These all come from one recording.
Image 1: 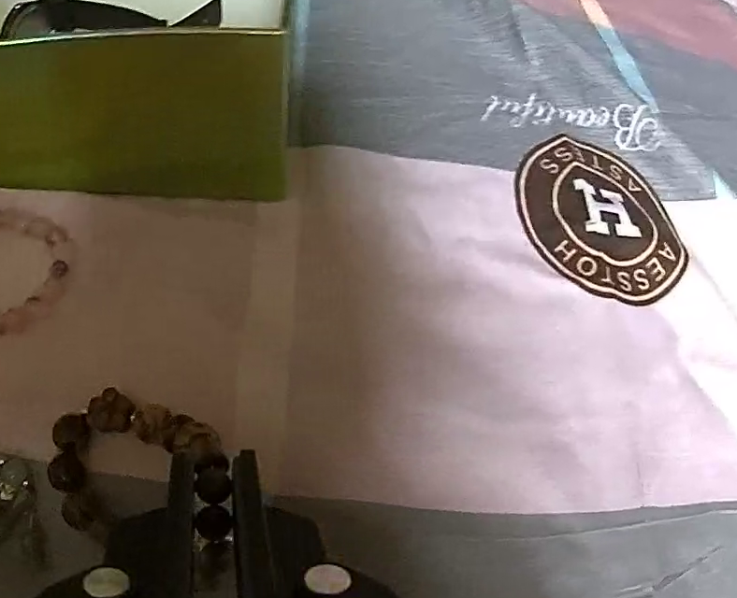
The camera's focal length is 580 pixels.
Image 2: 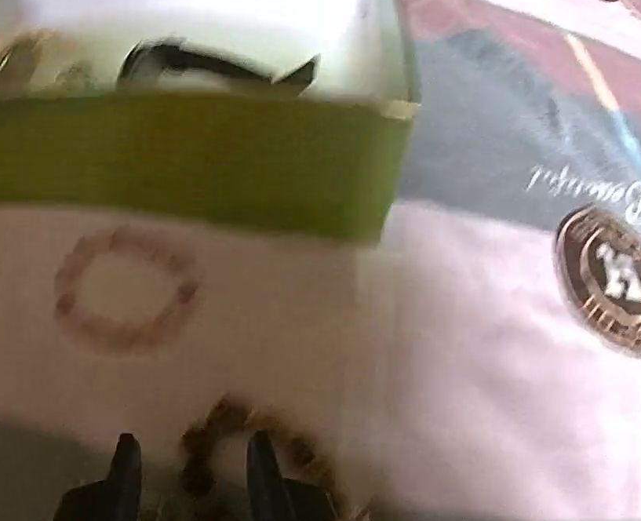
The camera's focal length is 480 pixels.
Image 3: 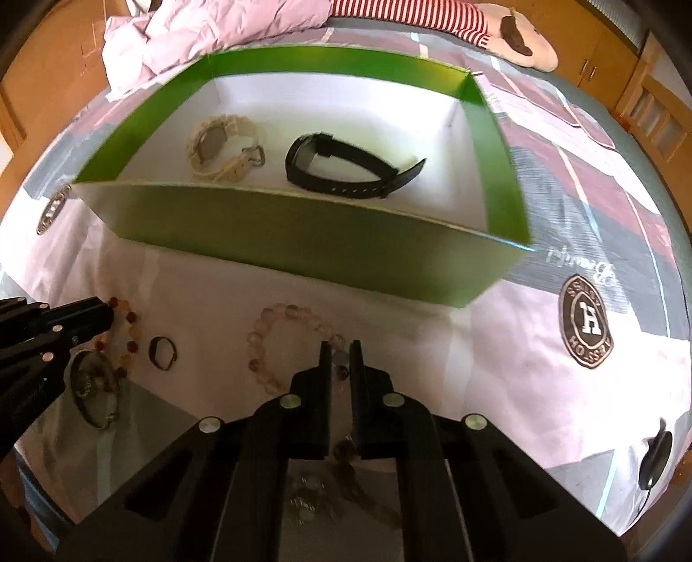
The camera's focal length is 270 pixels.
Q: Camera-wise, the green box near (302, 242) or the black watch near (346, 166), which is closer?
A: The green box is nearer the lens.
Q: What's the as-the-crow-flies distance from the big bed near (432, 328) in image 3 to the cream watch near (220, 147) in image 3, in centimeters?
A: It comes to 21.6 centimetres.
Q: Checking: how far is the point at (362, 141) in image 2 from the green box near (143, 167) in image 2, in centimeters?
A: It's about 8.2 centimetres.
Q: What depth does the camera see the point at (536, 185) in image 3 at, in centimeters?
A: 19.4 centimetres, roughly.
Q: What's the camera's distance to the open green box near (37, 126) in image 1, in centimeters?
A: Somewhere near 15.8 centimetres.
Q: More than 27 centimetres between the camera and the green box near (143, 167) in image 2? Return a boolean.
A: false
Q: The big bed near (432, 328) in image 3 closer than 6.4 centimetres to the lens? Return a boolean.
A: false
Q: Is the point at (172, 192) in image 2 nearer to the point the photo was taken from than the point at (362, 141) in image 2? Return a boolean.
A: false
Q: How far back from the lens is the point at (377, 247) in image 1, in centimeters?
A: Depth: 19.7 centimetres.
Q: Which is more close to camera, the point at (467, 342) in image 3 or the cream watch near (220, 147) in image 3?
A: The point at (467, 342) in image 3, by the look of it.
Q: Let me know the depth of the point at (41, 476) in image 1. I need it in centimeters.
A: 14.0 centimetres from the camera.
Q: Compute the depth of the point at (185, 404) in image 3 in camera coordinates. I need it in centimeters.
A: 12.1 centimetres or so.
